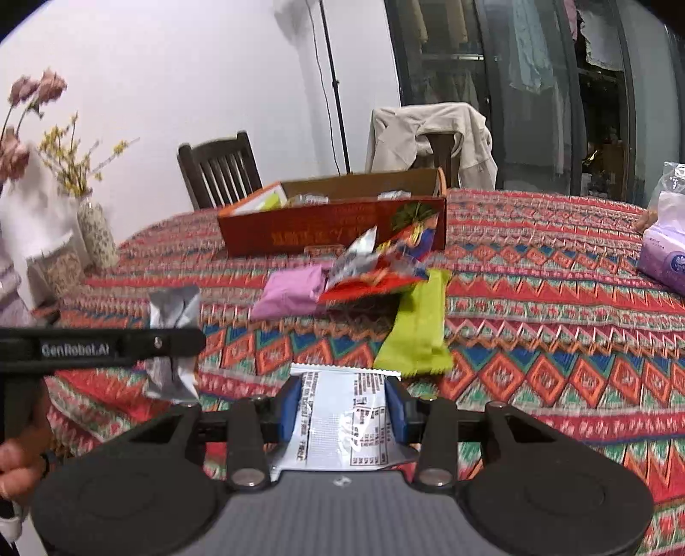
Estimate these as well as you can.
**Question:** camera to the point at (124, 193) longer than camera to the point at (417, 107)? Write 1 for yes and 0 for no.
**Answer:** 0

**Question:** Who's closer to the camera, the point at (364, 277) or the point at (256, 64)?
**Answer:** the point at (364, 277)

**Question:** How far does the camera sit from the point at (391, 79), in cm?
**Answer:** ~153.5cm

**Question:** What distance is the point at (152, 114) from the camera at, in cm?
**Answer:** ~73.6cm

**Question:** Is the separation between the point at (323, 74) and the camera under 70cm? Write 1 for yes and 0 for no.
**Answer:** 0

